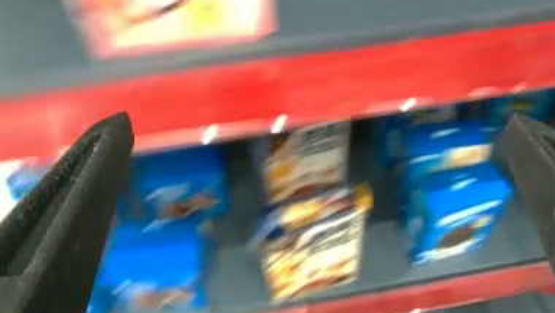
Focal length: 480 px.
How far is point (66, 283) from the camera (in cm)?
8.8
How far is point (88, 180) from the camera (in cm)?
10.0
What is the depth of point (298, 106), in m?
0.275
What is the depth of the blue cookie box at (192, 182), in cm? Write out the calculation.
Actual span ≈ 11.1 cm
Opposite edges: (138, 189), (227, 178)
Apparent span = √((227 − 138)² + (189 − 178)²) = 90 px
Depth = focal length × actual span / apparent span = 480 × 11.1 / 90 = 59.2 cm
